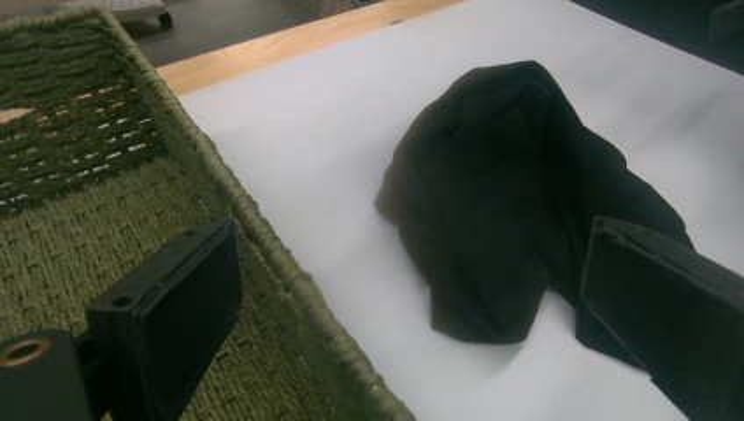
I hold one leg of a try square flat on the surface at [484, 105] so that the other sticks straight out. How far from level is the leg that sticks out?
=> 68 degrees
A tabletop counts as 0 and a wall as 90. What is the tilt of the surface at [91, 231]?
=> 1 degree
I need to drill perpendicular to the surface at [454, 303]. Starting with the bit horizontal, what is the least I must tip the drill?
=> 29 degrees
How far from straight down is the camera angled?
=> 39 degrees
